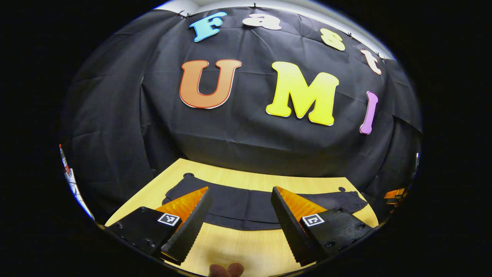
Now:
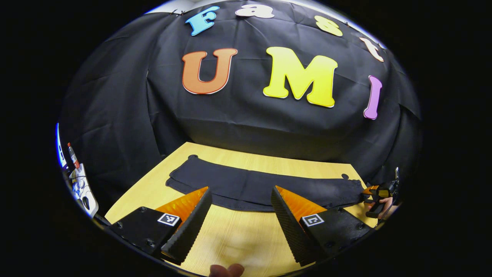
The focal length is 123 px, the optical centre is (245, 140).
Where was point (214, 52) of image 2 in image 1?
[217, 62]
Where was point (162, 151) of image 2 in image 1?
[152, 165]
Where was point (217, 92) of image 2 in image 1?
[217, 107]
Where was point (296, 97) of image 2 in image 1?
[299, 116]
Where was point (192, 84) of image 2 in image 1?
[190, 96]
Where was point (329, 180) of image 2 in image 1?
[328, 194]
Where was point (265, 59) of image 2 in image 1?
[269, 75]
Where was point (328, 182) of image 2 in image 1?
[327, 196]
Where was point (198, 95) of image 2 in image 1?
[196, 109]
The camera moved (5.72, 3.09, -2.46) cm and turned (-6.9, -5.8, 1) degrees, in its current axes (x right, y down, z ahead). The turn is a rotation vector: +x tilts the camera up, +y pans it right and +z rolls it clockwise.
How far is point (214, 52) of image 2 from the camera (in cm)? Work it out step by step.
In image 1: (217, 62)
Lens distortion: too large to triangulate
Depth ≈ 45.7 cm
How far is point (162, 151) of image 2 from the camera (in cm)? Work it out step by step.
In image 1: (152, 165)
Lens distortion: too large to triangulate
Depth ≈ 75.1 cm
